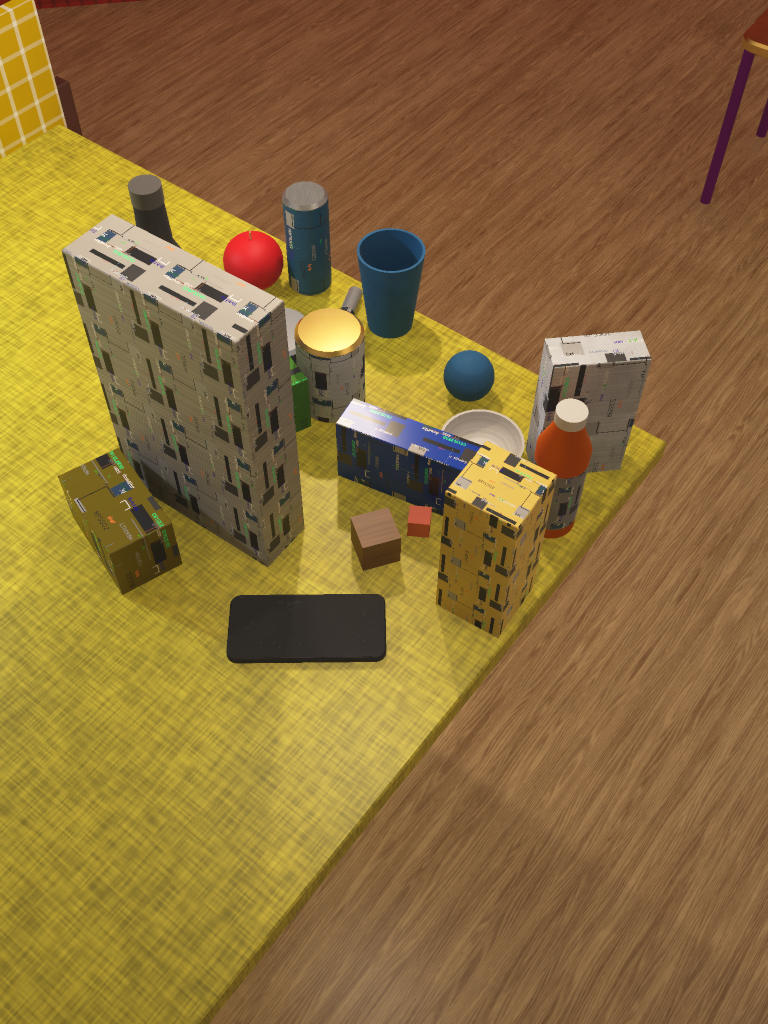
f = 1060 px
Range to the box at (193,383) (centimeters)? Reply in plain English. Approximately 89.7 centimeters.
Point (766,323) is how far from the camera (centimeters)? Reply in plain English. Point (766,323) sits about 257.4 centimeters away.
Checking: how far is point (186,386) from my camera right now (centimeters)? Reply in plain English. Depth: 90.8 centimeters.
Who's closer to the camera, the cup at (390,287) or point (465,213)? Reply in plain English. The cup at (390,287).
Along the viewing direction, how far away is the can at (307,237) (centimeters)? Reply in plain English. 122.9 centimeters.
Which one is deeper in the image, point (299,302) or point (471,588)? Reply in plain English. I'd go with point (299,302).
Compute the depth of the ball at (469,375) in camera coordinates. [centimeters] Reply in plain English. It's about 115.5 centimeters away.
